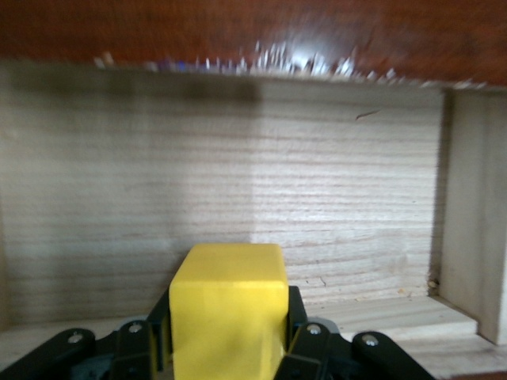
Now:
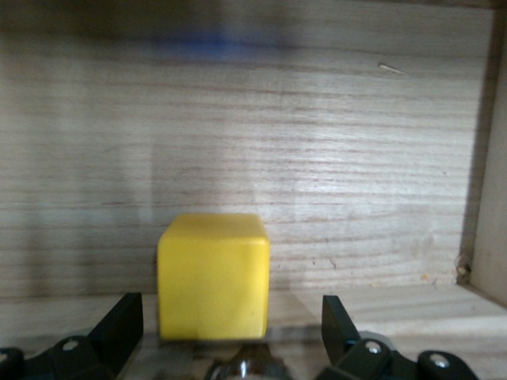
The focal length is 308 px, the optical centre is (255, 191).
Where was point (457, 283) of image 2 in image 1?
[428, 295]
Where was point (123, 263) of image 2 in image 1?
[140, 288]
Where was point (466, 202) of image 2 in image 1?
[433, 225]
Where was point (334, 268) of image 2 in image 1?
[325, 286]
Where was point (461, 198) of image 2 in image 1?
[428, 222]
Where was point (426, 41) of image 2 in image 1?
[394, 95]
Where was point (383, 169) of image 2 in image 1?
[362, 200]
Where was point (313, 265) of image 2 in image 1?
[306, 284]
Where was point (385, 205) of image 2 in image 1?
[365, 230]
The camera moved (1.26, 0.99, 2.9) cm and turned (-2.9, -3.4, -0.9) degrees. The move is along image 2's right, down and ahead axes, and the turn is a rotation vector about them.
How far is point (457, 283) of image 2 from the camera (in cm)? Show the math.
Same point in image 1: (428, 295)
Lens distortion: small
With the camera's turn undone = (428, 295) rotated by (2.9, 3.4, 0.9) degrees = (448, 284)
Disparity in x = 448 - 457 = -9 px, too small to triangulate
Depth by eye ≈ 19.8 cm
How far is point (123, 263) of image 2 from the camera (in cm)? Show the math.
Same point in image 1: (140, 288)
Lens distortion: small
With the camera's turn undone = (140, 288) rotated by (2.9, 3.4, 0.9) degrees = (161, 268)
Disparity in x = 161 - 123 = 38 px
Pixels from centre = 161 - 255 = -94 px
Depth = (focal length · move right - pixels from centre · move ahead) / disparity = (308 · 1.26 - (-94) · 2.9) / 38 = (388.08 - (-272.6)) / 38 = 660.68 / 38 = 17.4 cm
